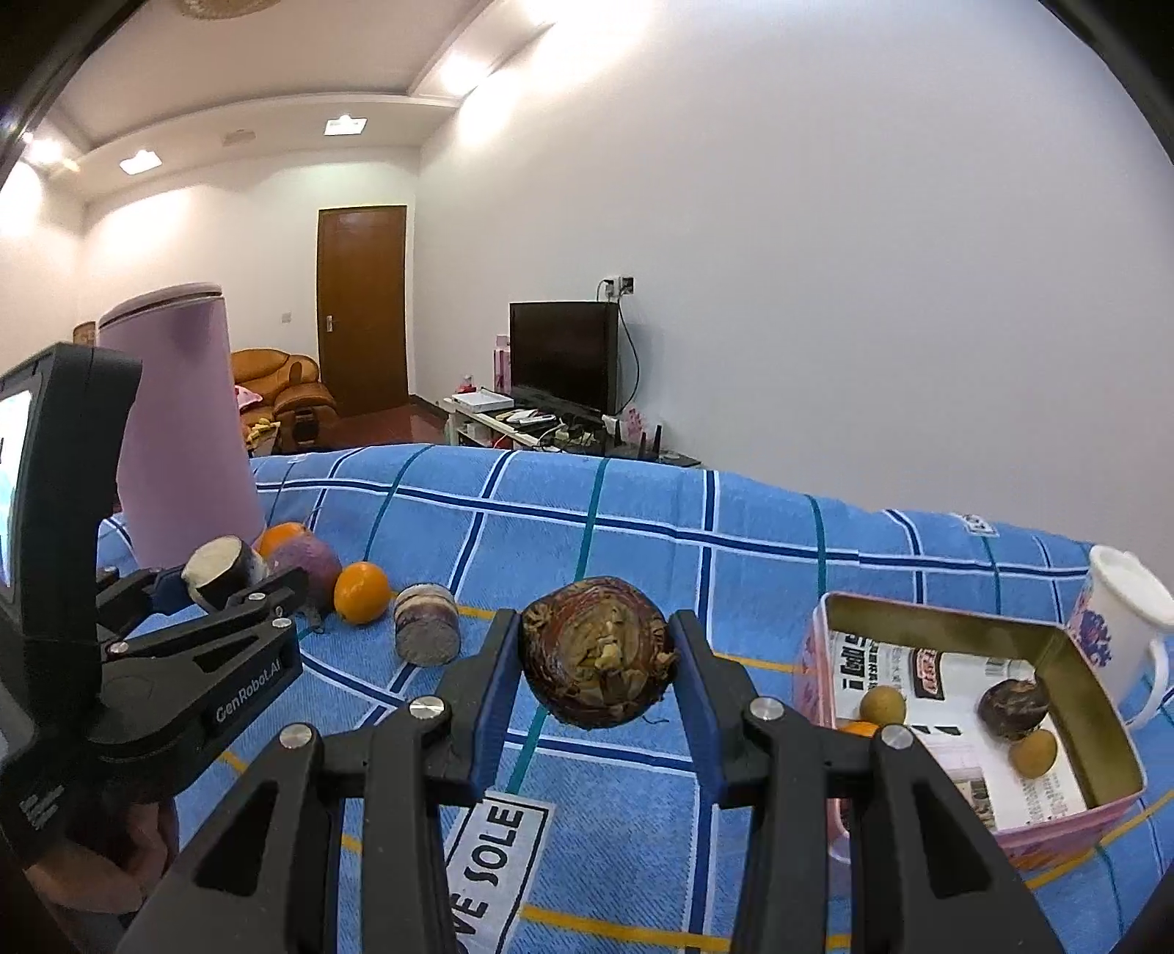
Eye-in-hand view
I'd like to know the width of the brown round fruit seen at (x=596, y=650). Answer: 0.037m
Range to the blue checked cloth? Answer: 0.305m
